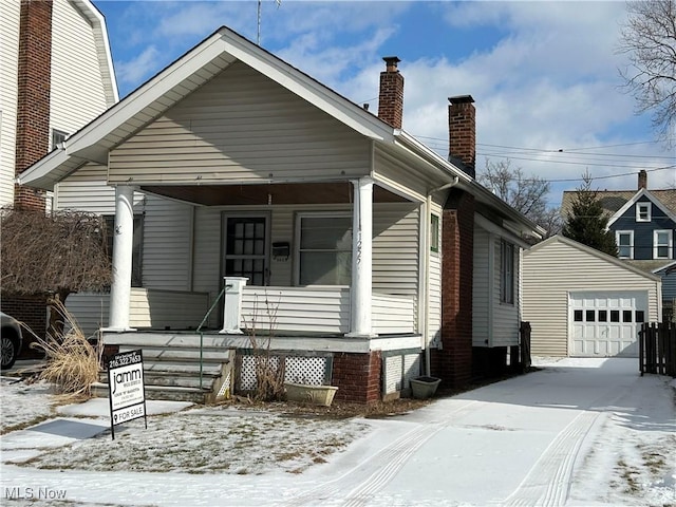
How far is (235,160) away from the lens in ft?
42.3

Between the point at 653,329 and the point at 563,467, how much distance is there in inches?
543

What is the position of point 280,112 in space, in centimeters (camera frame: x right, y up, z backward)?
(-92, 225, -1270)

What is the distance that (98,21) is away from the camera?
24953 millimetres

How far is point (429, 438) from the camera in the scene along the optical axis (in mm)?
9422

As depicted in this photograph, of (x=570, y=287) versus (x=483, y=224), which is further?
(x=570, y=287)

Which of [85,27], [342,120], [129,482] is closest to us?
[129,482]

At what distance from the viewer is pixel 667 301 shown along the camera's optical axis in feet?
122

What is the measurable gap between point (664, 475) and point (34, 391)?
9696 mm

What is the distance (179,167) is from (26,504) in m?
7.31

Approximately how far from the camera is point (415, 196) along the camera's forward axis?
14.1 metres

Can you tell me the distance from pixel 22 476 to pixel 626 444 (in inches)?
256

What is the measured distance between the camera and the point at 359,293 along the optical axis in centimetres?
1212

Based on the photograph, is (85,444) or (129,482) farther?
(85,444)

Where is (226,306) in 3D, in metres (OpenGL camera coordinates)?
(-1.80, -0.86, -12.84)

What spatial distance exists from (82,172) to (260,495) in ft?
38.1

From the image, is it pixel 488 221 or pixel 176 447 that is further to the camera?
pixel 488 221

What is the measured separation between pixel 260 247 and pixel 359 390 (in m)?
4.74

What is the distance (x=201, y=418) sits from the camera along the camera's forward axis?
10508 millimetres

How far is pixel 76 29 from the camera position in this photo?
24.1 m

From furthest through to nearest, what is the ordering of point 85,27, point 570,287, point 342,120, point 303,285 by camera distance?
point 570,287, point 85,27, point 303,285, point 342,120

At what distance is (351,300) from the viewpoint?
12.3 meters

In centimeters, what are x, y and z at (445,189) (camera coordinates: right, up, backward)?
(210, 125, -1555)
